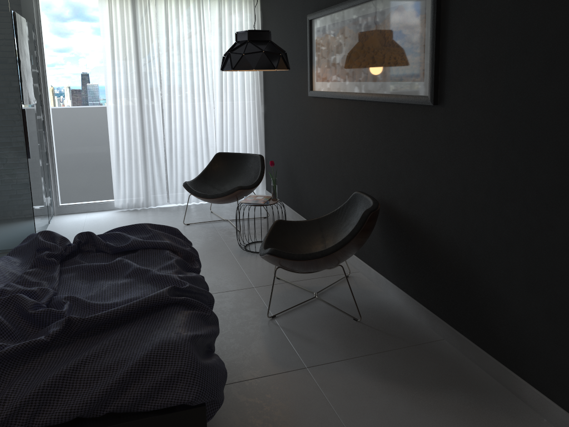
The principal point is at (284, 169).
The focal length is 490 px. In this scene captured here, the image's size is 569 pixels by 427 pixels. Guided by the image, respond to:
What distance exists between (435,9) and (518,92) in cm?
74

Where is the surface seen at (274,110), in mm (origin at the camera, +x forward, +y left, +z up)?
(5724, 120, 685)

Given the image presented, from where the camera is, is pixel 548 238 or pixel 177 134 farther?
pixel 177 134

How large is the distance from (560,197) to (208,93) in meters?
4.48

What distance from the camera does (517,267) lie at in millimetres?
2268

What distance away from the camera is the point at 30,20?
5.21 m

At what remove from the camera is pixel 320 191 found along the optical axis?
4.52 meters

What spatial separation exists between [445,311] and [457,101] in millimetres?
1199

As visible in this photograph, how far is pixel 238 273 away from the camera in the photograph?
3.84 m

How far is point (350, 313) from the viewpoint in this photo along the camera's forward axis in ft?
10.4

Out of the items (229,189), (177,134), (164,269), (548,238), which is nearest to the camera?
(548,238)

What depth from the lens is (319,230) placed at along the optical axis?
11.9ft

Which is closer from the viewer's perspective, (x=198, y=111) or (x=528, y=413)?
(x=528, y=413)

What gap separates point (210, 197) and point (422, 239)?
2.46m

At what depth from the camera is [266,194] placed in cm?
624

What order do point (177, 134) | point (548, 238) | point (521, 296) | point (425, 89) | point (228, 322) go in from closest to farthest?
point (548, 238)
point (521, 296)
point (425, 89)
point (228, 322)
point (177, 134)

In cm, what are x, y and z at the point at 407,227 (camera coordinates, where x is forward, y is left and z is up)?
(315, -79, -37)

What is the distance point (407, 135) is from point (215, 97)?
332 cm

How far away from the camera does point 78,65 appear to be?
5.50 metres

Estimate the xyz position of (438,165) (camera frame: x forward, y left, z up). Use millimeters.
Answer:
(2786, -875, 21)

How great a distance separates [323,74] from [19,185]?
9.40 feet

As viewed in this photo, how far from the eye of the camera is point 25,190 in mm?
4393

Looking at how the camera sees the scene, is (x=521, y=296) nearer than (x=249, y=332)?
Yes
